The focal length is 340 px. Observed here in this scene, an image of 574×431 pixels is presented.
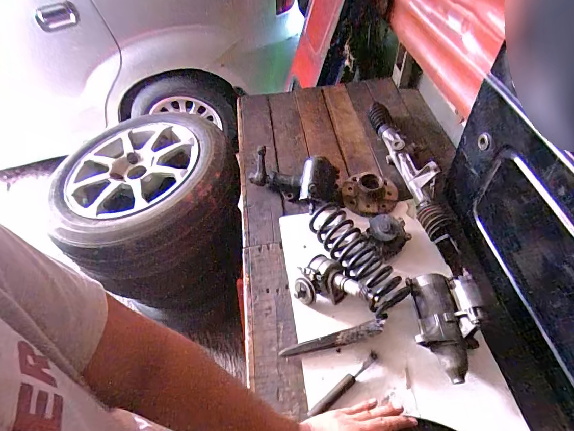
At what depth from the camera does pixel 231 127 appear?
1.857 metres

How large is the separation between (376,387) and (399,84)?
38.45 inches

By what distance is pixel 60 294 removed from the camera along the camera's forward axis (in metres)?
0.254

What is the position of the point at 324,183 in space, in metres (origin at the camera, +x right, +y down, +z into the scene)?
(0.090, -0.078, 0.818)

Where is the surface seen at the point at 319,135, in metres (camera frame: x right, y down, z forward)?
(0.101, -0.248, 1.059)

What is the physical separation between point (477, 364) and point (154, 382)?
0.571 m

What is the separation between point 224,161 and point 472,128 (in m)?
0.655

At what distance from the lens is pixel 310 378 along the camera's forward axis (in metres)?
0.637

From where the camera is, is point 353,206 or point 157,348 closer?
point 157,348

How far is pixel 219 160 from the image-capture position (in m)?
1.011

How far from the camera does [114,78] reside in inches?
72.75

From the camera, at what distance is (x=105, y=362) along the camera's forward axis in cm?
31.4

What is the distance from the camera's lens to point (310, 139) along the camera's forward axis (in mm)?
1060

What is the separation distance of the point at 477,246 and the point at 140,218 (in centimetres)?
81.6

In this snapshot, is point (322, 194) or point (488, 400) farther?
point (322, 194)

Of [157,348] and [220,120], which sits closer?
[157,348]

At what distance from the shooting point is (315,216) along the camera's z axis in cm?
80.4

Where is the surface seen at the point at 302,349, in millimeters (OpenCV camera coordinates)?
(30, 259, 661)

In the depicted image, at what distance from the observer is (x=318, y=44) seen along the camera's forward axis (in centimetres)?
145.3

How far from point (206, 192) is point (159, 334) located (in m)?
0.631

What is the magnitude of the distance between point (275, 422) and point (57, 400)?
25.1 cm

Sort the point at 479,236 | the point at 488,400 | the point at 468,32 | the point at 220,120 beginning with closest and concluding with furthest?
the point at 488,400 < the point at 479,236 < the point at 468,32 < the point at 220,120

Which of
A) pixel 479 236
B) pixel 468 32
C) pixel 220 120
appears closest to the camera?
pixel 479 236
